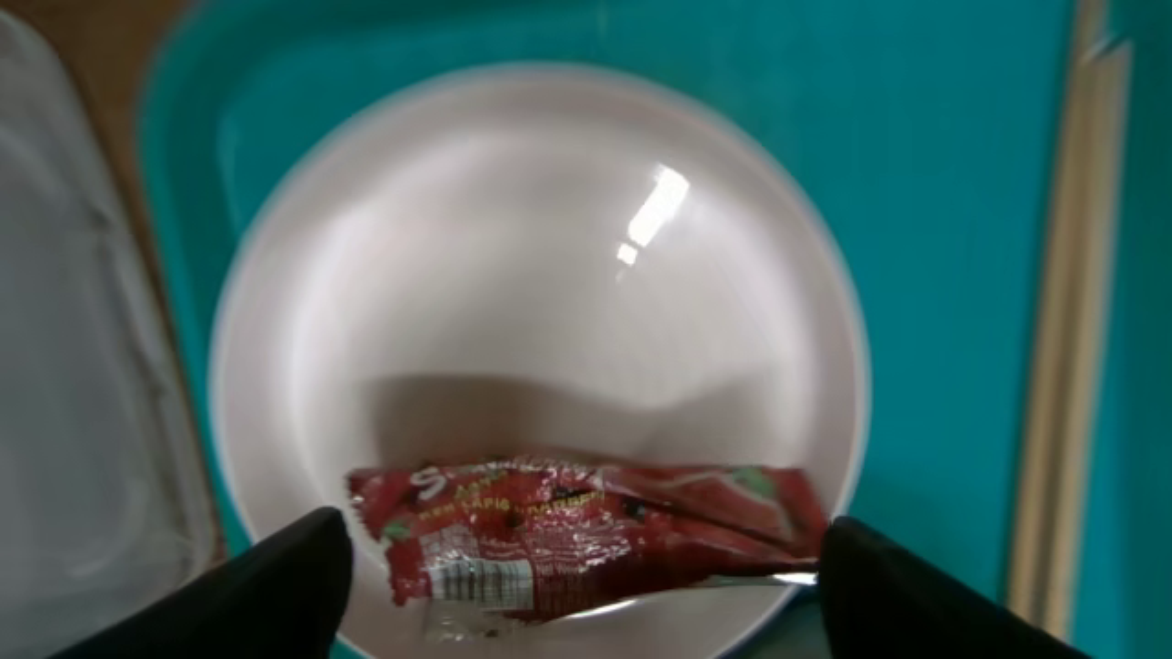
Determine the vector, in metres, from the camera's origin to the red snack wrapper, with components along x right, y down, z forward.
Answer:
[-0.016, 0.060, 0.174]
